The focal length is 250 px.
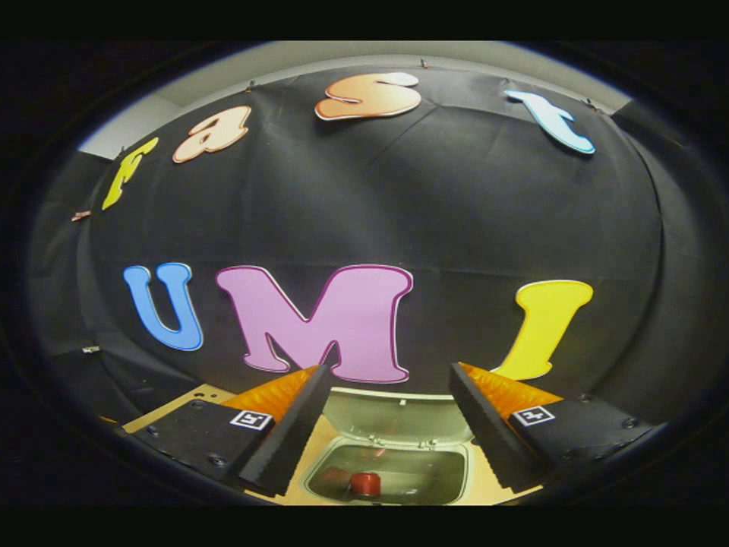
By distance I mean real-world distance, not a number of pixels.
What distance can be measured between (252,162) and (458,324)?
489 mm

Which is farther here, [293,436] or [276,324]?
[276,324]

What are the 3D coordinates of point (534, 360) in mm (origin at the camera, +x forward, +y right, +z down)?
(360, 338, 198)

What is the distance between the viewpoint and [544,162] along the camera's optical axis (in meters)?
0.290

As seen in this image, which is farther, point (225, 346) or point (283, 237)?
point (225, 346)

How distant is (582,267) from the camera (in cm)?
30.8

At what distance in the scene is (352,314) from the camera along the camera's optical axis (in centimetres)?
38.7

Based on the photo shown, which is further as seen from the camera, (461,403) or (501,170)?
(501,170)

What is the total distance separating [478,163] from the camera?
313mm

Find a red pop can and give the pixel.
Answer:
(366,484)

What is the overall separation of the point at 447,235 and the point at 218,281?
43.1 cm

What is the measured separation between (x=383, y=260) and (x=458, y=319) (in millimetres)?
166

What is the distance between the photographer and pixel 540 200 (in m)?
0.306

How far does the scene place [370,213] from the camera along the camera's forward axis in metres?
0.353

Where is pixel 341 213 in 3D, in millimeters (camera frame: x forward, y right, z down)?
(358, -37, -104)

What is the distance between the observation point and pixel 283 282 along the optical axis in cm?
39.3

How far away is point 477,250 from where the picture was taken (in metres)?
0.338

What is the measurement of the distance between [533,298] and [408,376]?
281 millimetres

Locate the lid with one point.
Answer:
[392, 418]
